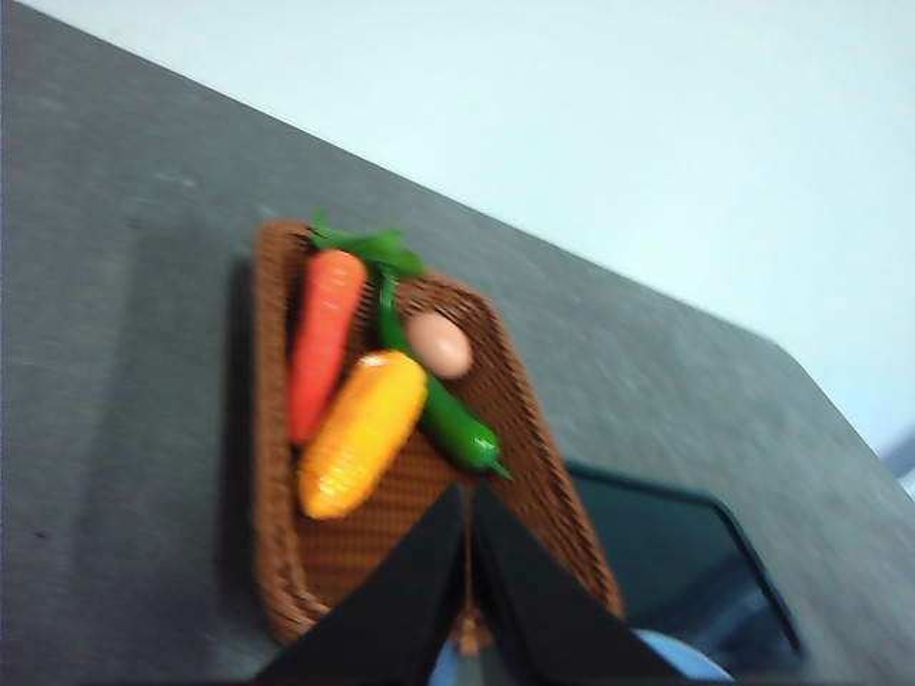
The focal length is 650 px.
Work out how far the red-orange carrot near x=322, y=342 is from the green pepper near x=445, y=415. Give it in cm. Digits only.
9.4
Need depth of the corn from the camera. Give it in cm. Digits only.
34.3
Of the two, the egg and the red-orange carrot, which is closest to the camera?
red-orange carrot
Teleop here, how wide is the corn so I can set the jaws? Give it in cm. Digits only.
4.7
